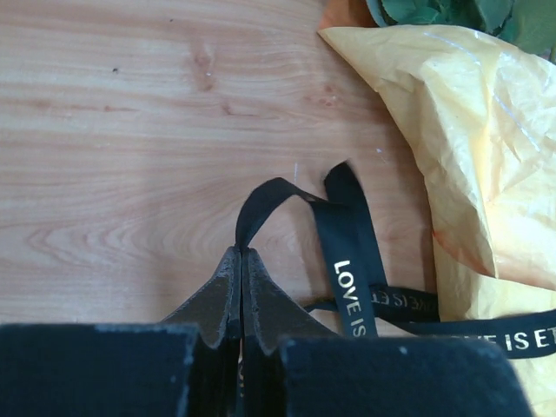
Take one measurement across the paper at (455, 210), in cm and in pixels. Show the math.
Actual size ~ 17.5 cm
Edges: (449, 26), (460, 319)
Apparent size = sqrt((460 - 449)**2 + (319 - 26)**2) = 293 px
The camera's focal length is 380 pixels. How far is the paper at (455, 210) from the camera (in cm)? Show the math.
Depth = focal length * actual size / apparent size = 380 * 17.5 / 293 = 22.7 cm
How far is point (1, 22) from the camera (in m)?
0.22
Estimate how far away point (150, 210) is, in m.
0.23
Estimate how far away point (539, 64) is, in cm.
20.8
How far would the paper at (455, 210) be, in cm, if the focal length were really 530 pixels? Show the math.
Depth = focal length * actual size / apparent size = 530 * 17.5 / 293 = 31.7 cm
